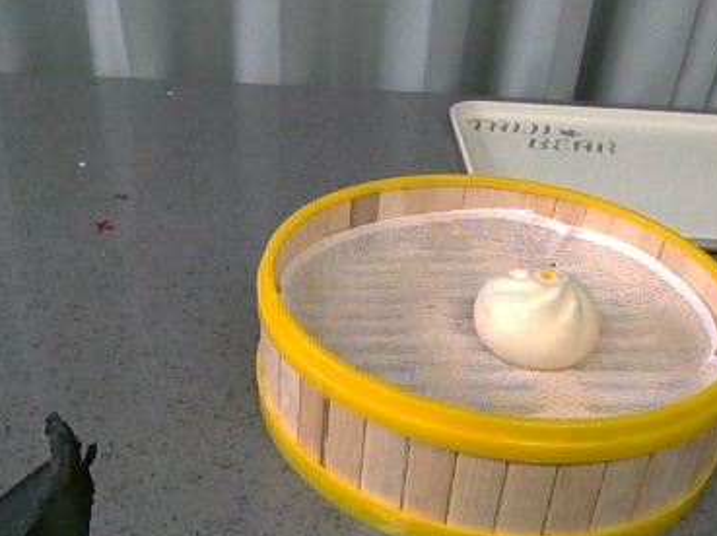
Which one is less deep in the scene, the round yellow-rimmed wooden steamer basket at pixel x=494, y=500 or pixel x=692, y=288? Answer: round yellow-rimmed wooden steamer basket at pixel x=494, y=500
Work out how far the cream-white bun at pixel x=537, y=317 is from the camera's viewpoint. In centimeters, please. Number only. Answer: 34.5
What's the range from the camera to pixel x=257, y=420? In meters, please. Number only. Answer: 0.352
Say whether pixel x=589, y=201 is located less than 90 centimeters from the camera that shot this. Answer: Yes.
